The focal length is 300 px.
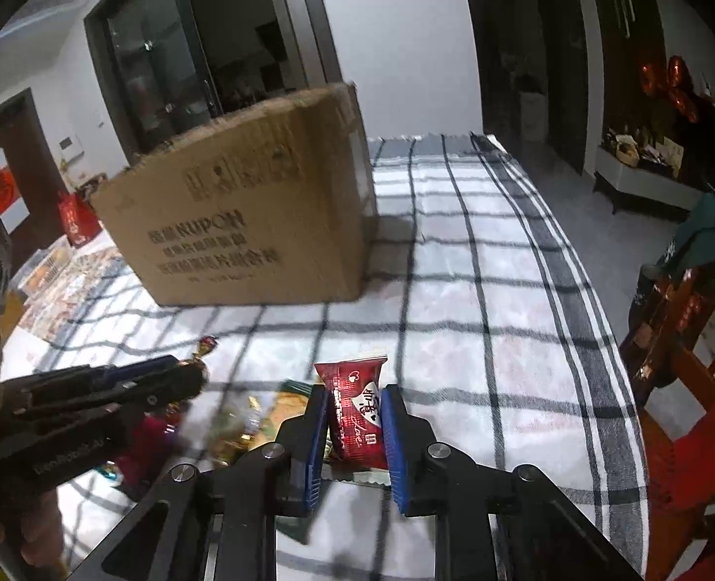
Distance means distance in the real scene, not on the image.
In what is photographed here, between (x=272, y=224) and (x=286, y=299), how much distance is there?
7.3 centimetres

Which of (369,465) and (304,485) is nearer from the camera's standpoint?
(304,485)

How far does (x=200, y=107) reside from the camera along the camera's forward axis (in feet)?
4.43

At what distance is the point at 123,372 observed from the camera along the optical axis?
0.13m

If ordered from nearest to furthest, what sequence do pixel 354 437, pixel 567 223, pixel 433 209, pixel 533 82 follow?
pixel 354 437 < pixel 433 209 < pixel 567 223 < pixel 533 82

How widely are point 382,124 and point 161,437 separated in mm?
1399

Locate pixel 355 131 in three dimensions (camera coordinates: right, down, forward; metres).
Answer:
(-0.002, -0.131, 0.224)

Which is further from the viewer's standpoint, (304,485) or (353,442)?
(353,442)

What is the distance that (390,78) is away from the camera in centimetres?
106.7

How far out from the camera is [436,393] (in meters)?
0.17

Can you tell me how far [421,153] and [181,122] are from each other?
171.9 cm

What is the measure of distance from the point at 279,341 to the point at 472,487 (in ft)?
0.60

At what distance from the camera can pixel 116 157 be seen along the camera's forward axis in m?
1.47

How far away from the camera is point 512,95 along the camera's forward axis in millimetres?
2371

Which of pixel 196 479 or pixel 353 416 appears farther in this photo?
pixel 353 416

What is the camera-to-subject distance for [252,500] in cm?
5.4

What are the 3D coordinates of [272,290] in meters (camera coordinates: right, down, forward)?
(-0.067, 0.000, 0.234)

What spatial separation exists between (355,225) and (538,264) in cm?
15.9

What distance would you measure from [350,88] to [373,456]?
0.829ft

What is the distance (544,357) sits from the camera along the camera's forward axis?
164mm

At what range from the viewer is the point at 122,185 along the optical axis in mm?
173

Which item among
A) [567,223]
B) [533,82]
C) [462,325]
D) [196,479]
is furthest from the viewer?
[533,82]

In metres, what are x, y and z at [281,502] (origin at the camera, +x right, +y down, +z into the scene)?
(-0.019, 0.053, 0.060)
